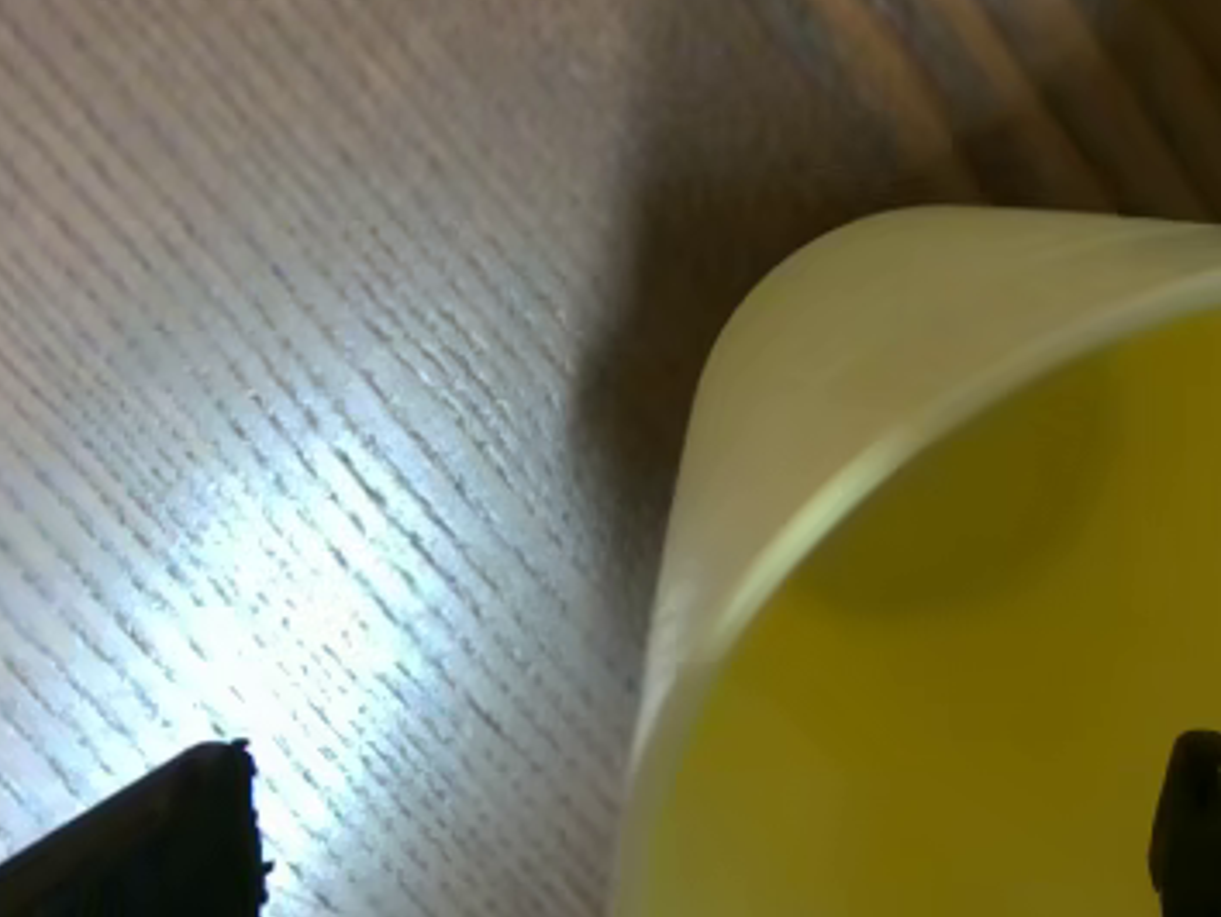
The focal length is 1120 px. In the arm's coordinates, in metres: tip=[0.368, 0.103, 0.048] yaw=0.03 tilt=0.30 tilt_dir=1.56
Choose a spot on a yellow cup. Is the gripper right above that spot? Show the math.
Yellow cup: pixel (1139, 480)
Spot straight below the gripper: (673, 584)
Offset right in the picture ≈ 0.061 m
Offset up in the picture ≈ 0.016 m
Picture right, in the arm's axes = (cos(yaw), sin(yaw)) = (cos(0.03), sin(0.03)) = (1.000, 0.030)
Picture up, in the arm's axes = (-sin(yaw), cos(yaw)) = (-0.030, 1.000)
Move = offset right × picture right + offset up × picture up = 0.061 × (1.000, 0.030) + 0.016 × (-0.030, 1.000) = (0.061, 0.018) m
Goal = tip + move = (0.368, 0.103) + (0.061, 0.018) = (0.429, 0.121) m
Length of the move = √(0.061² + 0.018²) = 0.064 m
Lined up (within 0.02 m)? 0.064 ≥ 0.02, so no
